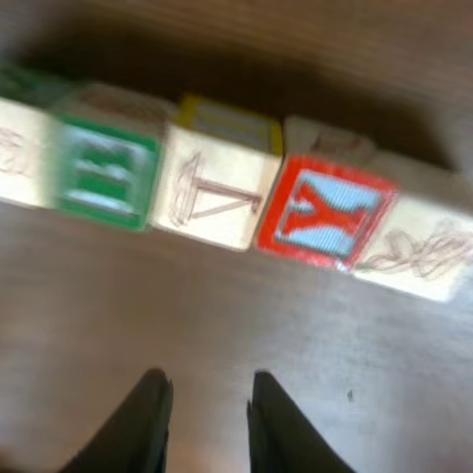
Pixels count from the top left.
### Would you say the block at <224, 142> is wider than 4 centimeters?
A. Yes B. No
B.

